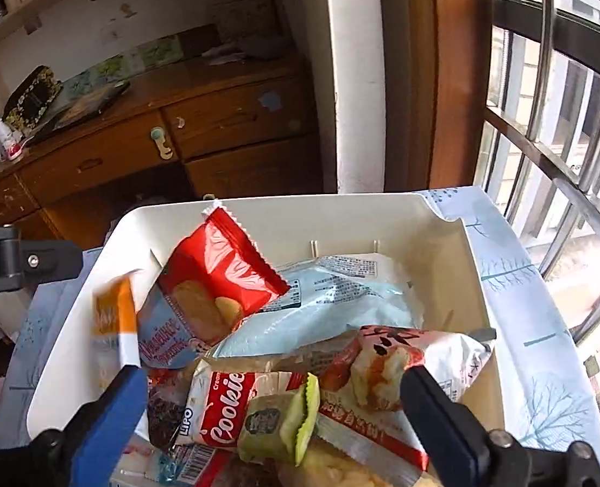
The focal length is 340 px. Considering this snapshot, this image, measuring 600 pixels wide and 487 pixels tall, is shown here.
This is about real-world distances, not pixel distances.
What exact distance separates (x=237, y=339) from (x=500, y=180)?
634 mm

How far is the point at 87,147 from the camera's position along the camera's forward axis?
27.48 inches

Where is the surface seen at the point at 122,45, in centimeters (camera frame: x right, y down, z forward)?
(-64.0, -77.0, 95.7)

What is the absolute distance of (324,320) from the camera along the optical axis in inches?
8.87

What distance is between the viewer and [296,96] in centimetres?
71.8

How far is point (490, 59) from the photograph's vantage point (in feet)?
1.323

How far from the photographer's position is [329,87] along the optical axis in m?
0.504

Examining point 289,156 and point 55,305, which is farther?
point 289,156

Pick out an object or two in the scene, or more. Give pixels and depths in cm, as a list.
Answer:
- white bin (446, 270): 27.1 cm
- table (538, 292): 28.3 cm

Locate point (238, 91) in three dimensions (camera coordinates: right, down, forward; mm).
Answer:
(-132, -347, 689)

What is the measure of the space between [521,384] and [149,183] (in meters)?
1.330

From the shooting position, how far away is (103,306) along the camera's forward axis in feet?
0.747

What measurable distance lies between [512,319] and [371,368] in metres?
0.207

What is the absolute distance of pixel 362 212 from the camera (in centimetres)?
29.1

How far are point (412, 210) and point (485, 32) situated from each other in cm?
36.9

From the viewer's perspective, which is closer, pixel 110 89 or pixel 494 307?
pixel 494 307

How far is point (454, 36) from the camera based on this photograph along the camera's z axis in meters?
0.395

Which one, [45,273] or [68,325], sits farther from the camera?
[68,325]
